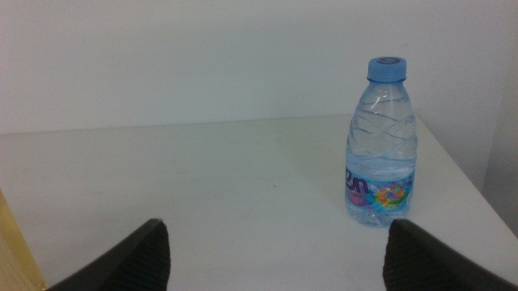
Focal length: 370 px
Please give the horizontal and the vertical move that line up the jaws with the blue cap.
0.102 m to the right / 0.025 m up
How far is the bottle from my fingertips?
0.244 m
